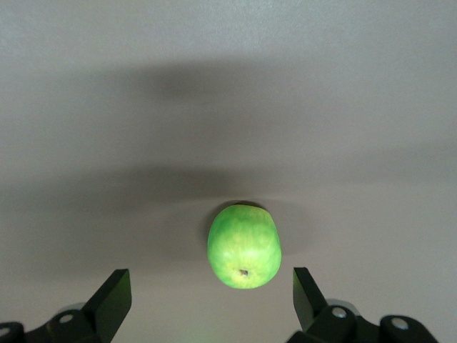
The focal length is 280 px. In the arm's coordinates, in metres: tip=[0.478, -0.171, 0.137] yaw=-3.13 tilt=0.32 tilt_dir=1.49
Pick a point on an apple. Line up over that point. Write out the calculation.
Apple: pixel (243, 239)
Spot straight below the gripper: (222, 173)
Error right in the picture ≈ 0.022 m
Error up in the picture ≈ -0.043 m
Picture right, in the arm's axes = (cos(yaw), sin(yaw)) = (cos(-3.13), sin(-3.13)) = (-1.000, -0.012)
Picture up, in the arm's axes = (-sin(yaw), cos(yaw)) = (0.012, -1.000)
Move = error right × picture right + error up × picture up = 0.022 × (-1.000, -0.012) + (-0.043) × (0.012, -1.000) = (-0.023, 0.043) m
Goal = tip + move = (0.478, -0.171) + (-0.023, 0.043) = (0.455, -0.128) m
Distance to move = √((-0.023)² + 0.043²) = 0.049 m
Lined up before the move (within 0.02 m)? 0.049 ≥ 0.02, so no
